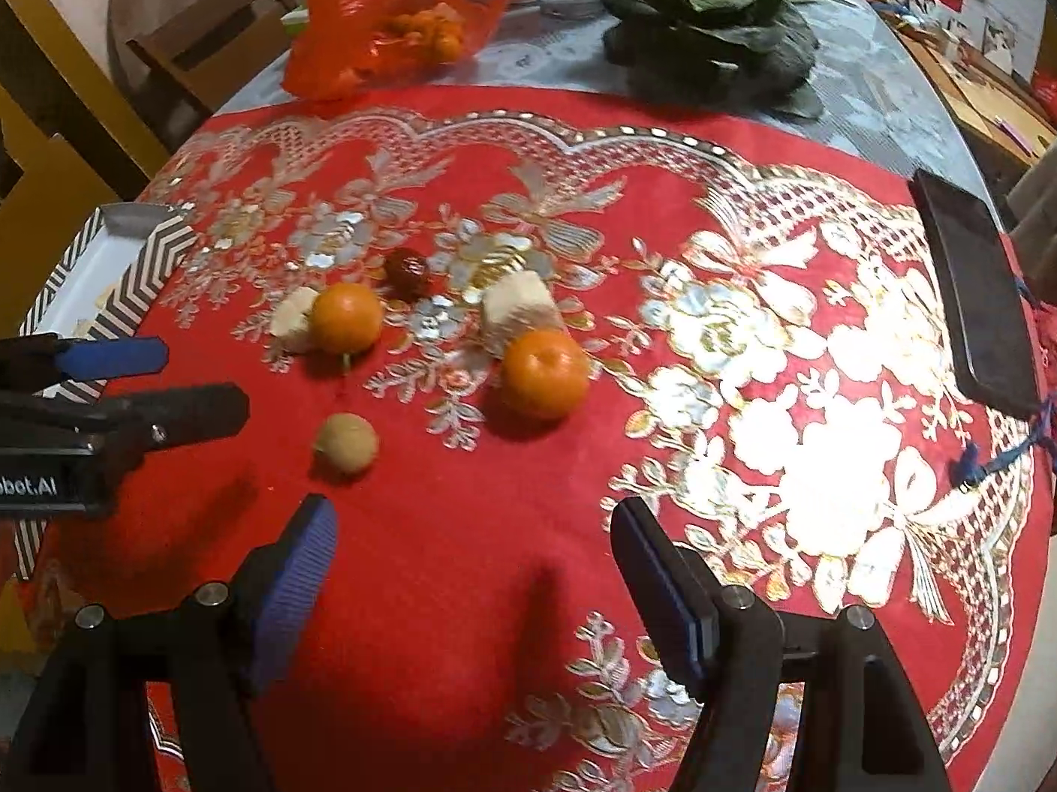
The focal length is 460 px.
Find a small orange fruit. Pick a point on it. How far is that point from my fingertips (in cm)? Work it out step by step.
Where the fingertips would meet: pixel (475, 507), depth ≈ 12.9 cm
Small orange fruit: pixel (544, 372), depth ≈ 15.7 cm
Forward = object depth − fingertip depth = 15.7 − 12.9 = 2.8 cm
Right of the fingertips ≈ 2.4 cm
Down from the fingertips ≈ -3.9 cm
Straight-line distance = √(forward² + right² + down²) = √(2.8² + 2.4² + (-3.9)²) = 5.4 cm
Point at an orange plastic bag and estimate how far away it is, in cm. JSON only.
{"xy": [365, 6], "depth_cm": 23.8}
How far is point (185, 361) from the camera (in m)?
0.25
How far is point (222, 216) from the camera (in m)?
0.31
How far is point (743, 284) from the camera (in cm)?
17.9
